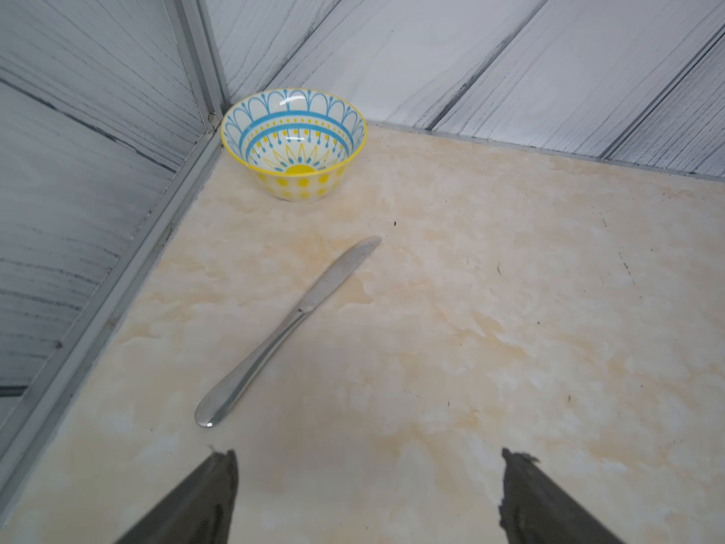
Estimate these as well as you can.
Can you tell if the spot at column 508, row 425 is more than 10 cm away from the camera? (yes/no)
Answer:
Yes.
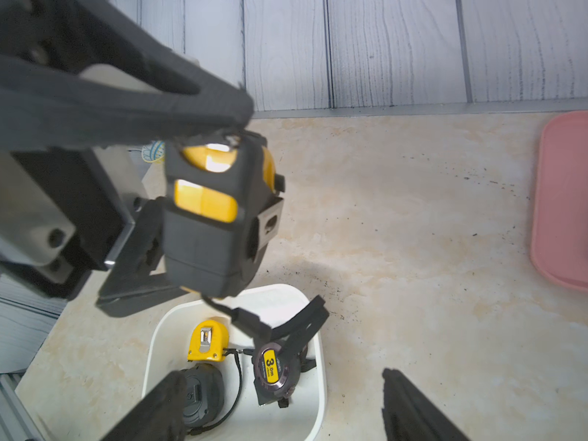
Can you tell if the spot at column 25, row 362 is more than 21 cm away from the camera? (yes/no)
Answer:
Yes.
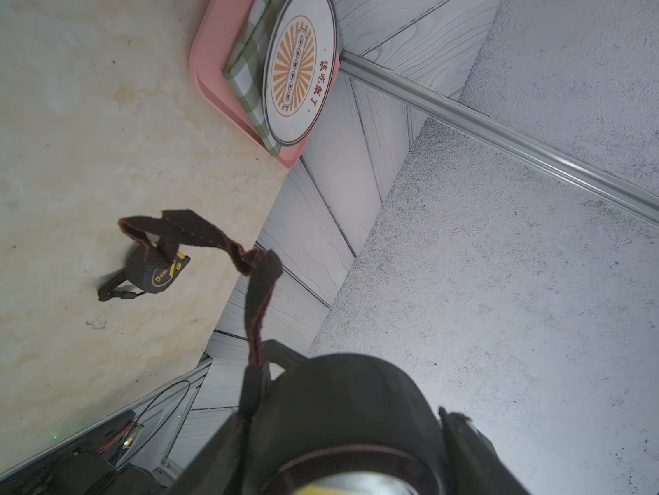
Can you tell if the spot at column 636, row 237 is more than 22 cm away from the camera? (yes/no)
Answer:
Yes.
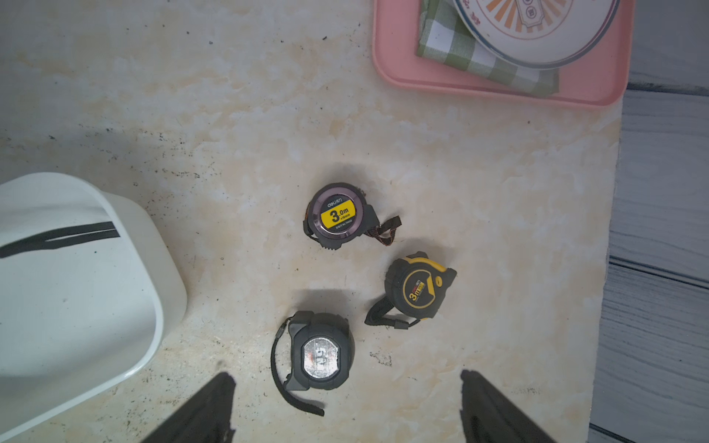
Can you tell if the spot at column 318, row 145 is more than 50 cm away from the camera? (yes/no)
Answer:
No.
